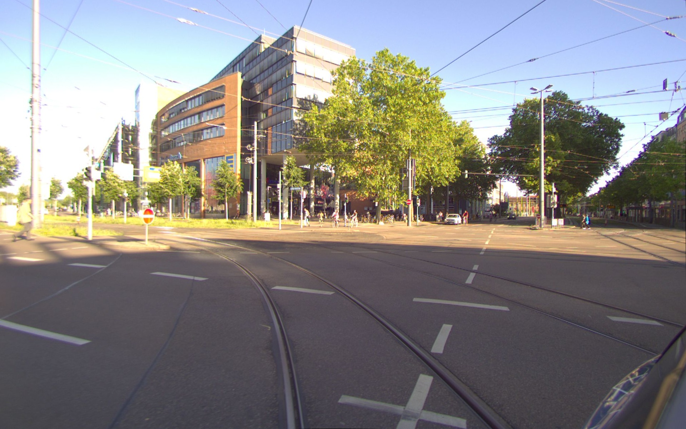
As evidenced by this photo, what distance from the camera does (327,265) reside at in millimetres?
9493

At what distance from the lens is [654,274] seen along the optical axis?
28.7 ft

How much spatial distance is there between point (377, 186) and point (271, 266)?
112 ft

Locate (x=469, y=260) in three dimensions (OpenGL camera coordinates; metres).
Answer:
(4.01, -1.49, -10.87)

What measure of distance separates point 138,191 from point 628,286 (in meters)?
74.0

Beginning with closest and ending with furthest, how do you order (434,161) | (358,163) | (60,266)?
(60,266) → (358,163) → (434,161)

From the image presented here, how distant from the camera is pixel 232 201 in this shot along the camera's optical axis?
192ft

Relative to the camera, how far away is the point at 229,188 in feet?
160

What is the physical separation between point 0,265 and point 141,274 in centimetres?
385

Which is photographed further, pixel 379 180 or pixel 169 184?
pixel 379 180

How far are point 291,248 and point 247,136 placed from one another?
5206 cm

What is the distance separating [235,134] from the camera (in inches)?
2284

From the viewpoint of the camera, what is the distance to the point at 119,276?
708 centimetres

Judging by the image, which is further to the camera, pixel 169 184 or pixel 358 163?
pixel 358 163

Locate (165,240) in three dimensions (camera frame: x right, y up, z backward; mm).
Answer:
(-7703, -1276, -15796)

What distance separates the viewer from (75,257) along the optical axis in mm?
9581

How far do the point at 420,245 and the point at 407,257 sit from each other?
4241 mm

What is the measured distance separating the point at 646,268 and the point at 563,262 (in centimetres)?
191

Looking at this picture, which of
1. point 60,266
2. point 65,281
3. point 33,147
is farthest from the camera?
point 33,147

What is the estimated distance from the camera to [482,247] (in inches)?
582

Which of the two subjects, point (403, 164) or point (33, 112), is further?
point (403, 164)

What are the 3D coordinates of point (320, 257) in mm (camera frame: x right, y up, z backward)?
(-540, -1388, -10788)

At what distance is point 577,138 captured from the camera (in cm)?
5530
